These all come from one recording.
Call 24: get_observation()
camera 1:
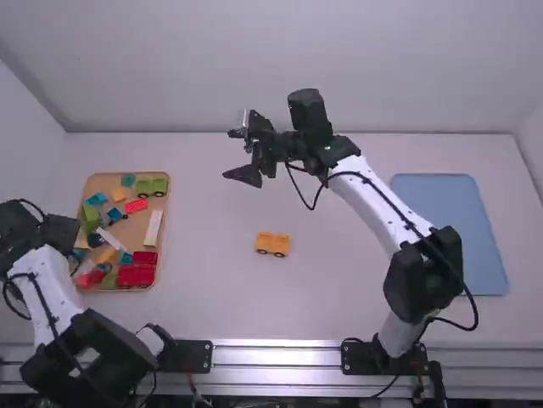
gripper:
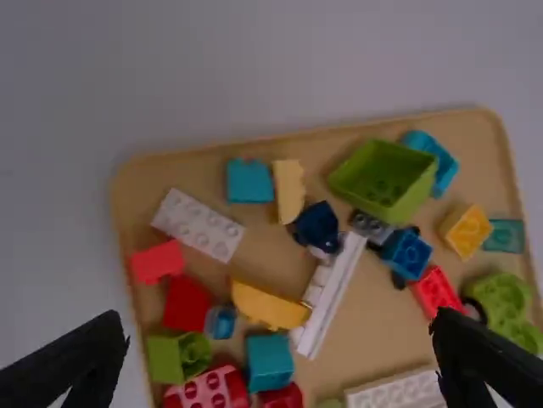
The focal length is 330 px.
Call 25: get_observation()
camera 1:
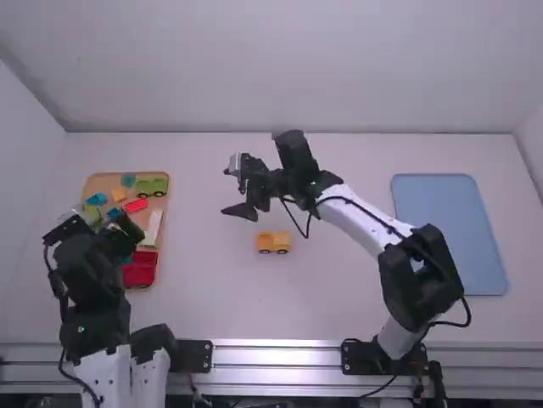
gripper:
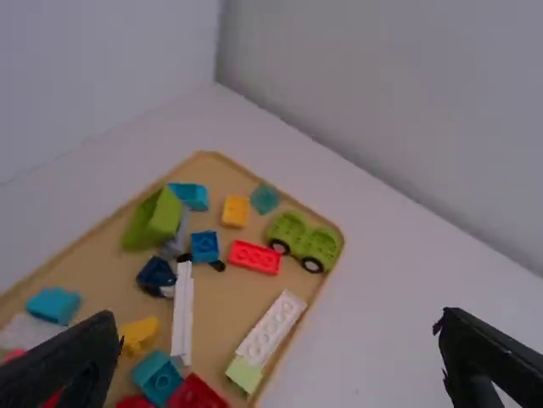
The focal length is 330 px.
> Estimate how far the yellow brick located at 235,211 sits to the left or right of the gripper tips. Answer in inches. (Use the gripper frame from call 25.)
2.3 to the left
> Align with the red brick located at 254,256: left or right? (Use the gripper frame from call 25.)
left
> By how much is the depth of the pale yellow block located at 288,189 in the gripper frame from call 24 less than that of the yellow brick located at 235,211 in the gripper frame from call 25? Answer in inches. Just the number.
7.6
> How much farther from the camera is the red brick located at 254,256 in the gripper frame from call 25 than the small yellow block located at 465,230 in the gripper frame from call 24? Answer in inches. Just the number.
4.5
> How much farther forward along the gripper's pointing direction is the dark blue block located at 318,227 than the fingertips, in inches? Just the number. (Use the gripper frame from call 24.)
6.0
